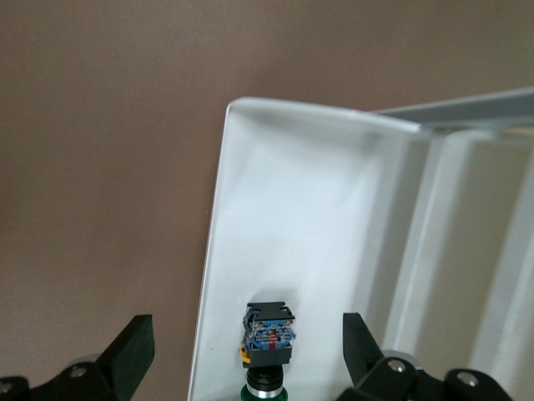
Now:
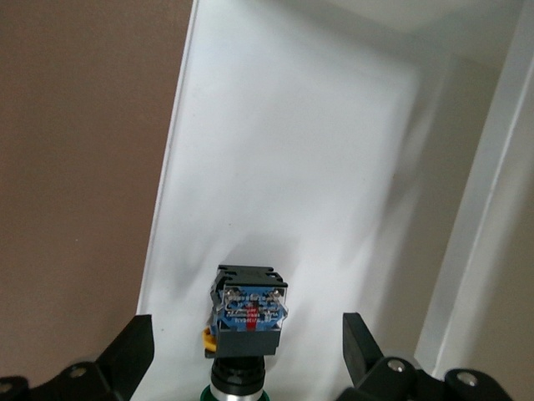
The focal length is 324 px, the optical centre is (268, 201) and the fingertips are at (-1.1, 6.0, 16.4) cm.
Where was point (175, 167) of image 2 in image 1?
[216, 241]
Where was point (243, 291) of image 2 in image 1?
[266, 324]
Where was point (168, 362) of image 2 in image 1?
[217, 369]
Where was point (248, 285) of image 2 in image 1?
[268, 319]
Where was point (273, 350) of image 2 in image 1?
[287, 360]
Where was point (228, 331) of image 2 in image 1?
[257, 350]
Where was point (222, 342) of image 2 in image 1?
[254, 357]
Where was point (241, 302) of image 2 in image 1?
[265, 330]
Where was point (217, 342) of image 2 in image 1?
[250, 357]
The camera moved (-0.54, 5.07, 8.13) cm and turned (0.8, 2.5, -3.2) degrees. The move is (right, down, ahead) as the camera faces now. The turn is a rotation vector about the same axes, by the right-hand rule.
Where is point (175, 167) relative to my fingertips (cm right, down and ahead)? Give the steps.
In image 1: (216, 241)
Lens distortion: small
Corrected for the turn = (216, 241) rotated by (-0.8, -2.5, 3.2) degrees = (199, 243)
Shift in y = 243 - 167 = 76 px
Pixels from centre = 243 - 201 = 42 px
Depth = (focal length * move down - pixels from centre * move ahead) / shift = (324 * 5.07 - 42 * 8.13) / 76 = (1642.68 - 341.46) / 76 = 1301.22 / 76 = 17.1 cm
Right of the camera = (x - centre x) * depth / focal length = (175 - 268) * 17.1 / 324 = -4.9 cm
Down from the camera = (y - centre y) * depth / focal length = (167 - 201) * 17.1 / 324 = -1.8 cm
Offset = (right, down, depth) - fingertips = (-4.9, -1.8, 17.1) - (-1.1, 6.0, 16.4) = (-3.8, -7.8, 0.7) cm
Is that point where the fingertips would close? no
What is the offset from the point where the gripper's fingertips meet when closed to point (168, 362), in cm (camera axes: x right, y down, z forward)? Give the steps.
In image 1: (217, 369)
Lens distortion: small
Corrected for the turn = (217, 369) rotated by (-0.8, -2.5, 3.2) degrees = (192, 373)
Shift in x = 192 - 168 = 24 px
Pixels from centre = 192 - 268 = -76 px
Depth = (focal length * move right - pixels from centre * move ahead) / shift = (324 * (-0.54) - (-76) * 8.13) / 24 = (-174.96 - (-617.88)) / 24 = 442.92 / 24 = 18.5 cm
Right of the camera = (x - centre x) * depth / focal length = (168 - 268) * 18.5 / 324 = -5.7 cm
Down from the camera = (y - centre y) * depth / focal length = (362 - 201) * 18.5 / 324 = 9.2 cm
Offset = (right, down, depth) - fingertips = (-5.7, 9.2, 18.5) - (-1.1, 6.0, 16.4) = (-4.6, 3.2, 2.1) cm
Is that point where the fingertips would close? no
